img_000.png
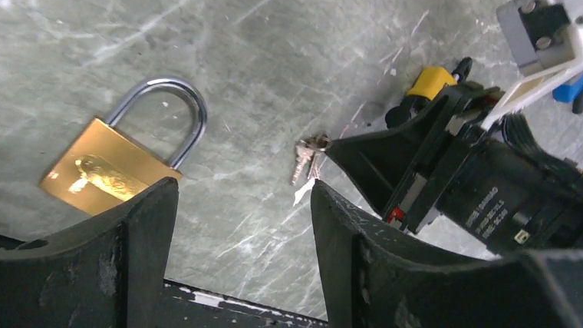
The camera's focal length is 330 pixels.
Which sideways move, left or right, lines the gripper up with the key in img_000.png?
right
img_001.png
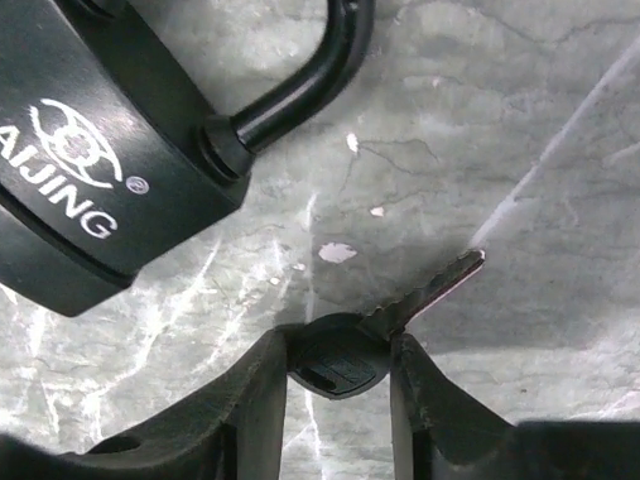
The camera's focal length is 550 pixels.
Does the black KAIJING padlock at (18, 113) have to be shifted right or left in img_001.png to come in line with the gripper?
right
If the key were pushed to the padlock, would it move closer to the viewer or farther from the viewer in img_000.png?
closer
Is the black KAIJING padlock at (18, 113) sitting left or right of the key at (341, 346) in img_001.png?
left
